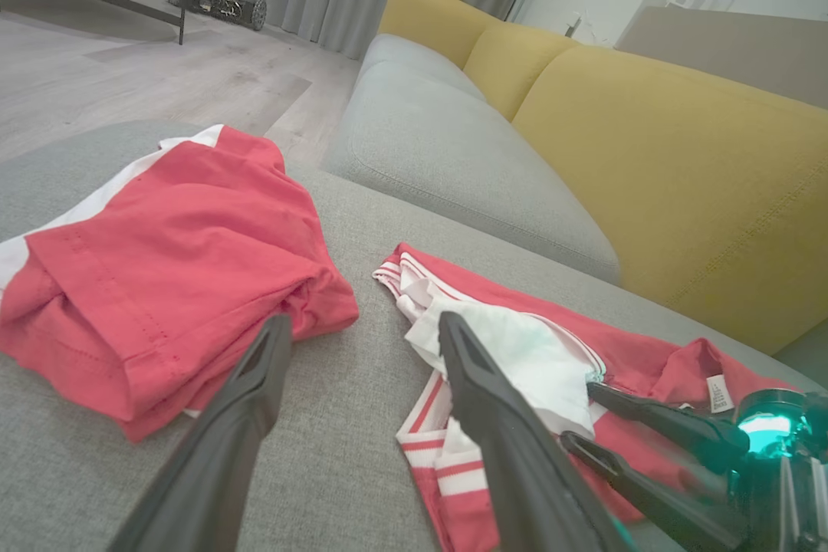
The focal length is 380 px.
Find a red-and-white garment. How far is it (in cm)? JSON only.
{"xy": [125, 297], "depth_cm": 15.1}
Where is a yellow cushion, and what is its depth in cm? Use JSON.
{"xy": [701, 162], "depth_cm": 62.8}
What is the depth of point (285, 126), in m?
1.464
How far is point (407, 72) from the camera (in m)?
1.210
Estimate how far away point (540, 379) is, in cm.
21.5
